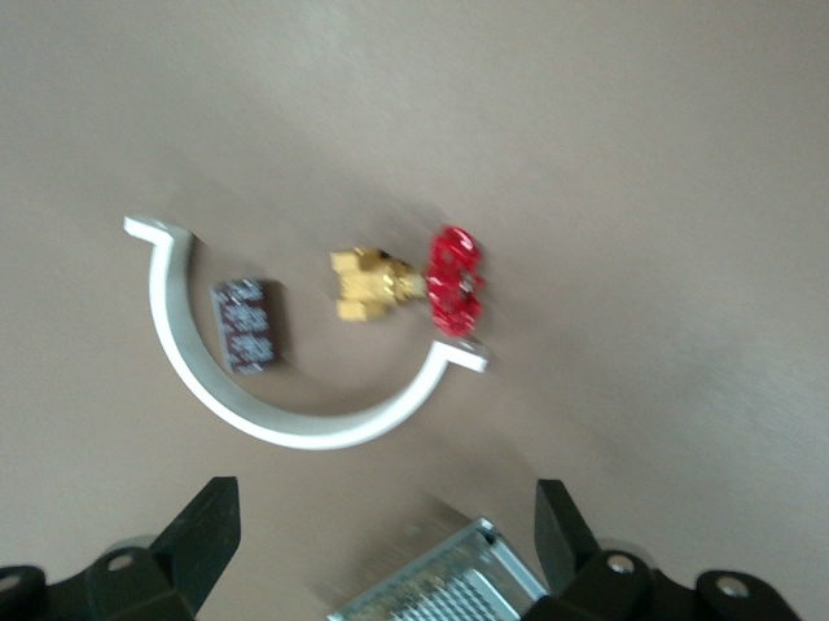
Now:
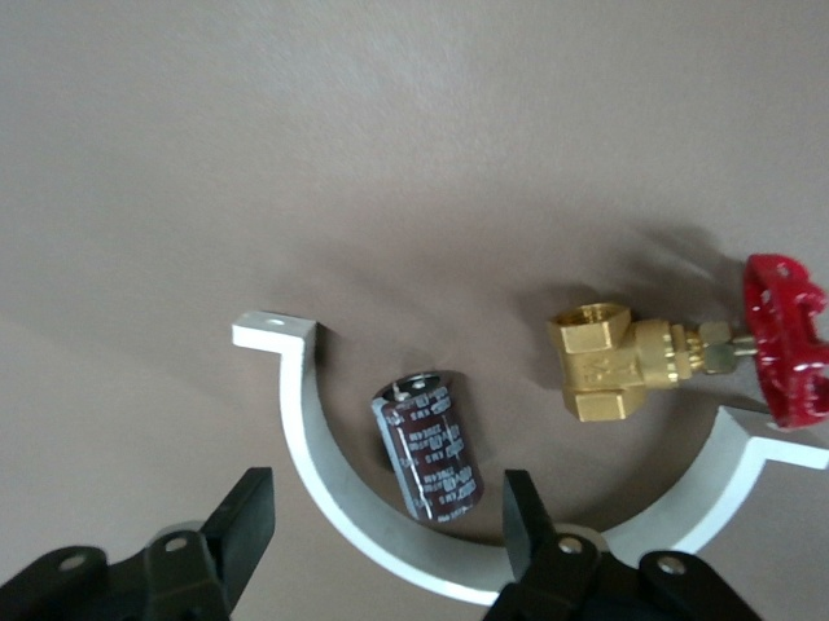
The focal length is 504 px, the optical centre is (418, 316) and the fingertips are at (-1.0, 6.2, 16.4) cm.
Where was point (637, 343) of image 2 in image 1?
[373, 270]
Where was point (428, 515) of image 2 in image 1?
[234, 367]
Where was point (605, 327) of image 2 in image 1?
[353, 255]
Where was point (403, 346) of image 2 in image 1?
[247, 258]
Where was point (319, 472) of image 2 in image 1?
[172, 333]
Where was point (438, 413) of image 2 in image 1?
[252, 300]
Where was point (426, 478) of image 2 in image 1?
[234, 339]
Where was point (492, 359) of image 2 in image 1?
[302, 275]
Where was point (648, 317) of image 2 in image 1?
[390, 257]
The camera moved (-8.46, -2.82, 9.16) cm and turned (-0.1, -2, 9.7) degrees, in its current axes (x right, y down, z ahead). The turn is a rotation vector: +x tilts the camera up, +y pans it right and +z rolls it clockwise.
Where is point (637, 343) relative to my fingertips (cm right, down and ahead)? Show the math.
Same point in image 1: (373, 270)
Lens distortion: small
Without the rotation = (373, 270) rotated by (0.1, 2, -9.7) degrees = (383, 276)
Parallax in x = 383 - 637 = -254 px
Pixels from centre = 383 - 418 = -35 px
Depth = (focal length * move right - pixels from centre * move ahead) / parallax = (504 * (-8.46) - (-35) * 9.16) / (-254) = (-4263.84 - (-320.6)) / (-254) = -3943.24 / (-254) = 15.5 cm
Right of the camera = (x - centre x) * depth / focal length = (637 - 418) * 15.5 / 504 = 6.7 cm
Down from the camera = (y - centre y) * depth / focal length = (343 - 316) * 15.5 / 504 = 0.8 cm
From the fingertips = (right, down, depth) - fingertips = (6.7, 0.8, 15.5) - (-1.0, 6.2, 16.4) = (7.7, -5.4, -0.9) cm
Is that point where the fingertips would close? no
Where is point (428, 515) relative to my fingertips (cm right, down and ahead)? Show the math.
Same point in image 1: (234, 367)
Lens distortion: small
Without the rotation = (234, 367) rotated by (0.1, 2, -9.7) degrees = (265, 394)
Parallax in x = 265 - 428 = -163 px
Pixels from centre = 265 - 418 = -153 px
Depth = (focal length * move right - pixels from centre * move ahead) / parallax = (504 * (-8.46) - (-153) * 9.16) / (-163) = (-4263.84 - (-1401.48)) / (-163) = -2862.36 / (-163) = 17.6 cm
Right of the camera = (x - centre x) * depth / focal length = (428 - 418) * 17.6 / 504 = 0.3 cm
Down from the camera = (y - centre y) * depth / focal length = (515 - 316) * 17.6 / 504 = 6.9 cm
From the fingertips = (right, down, depth) - fingertips = (0.3, 6.9, 17.6) - (-1.0, 6.2, 16.4) = (1.3, 0.7, 1.2) cm
Is that point where the fingertips would close? maybe
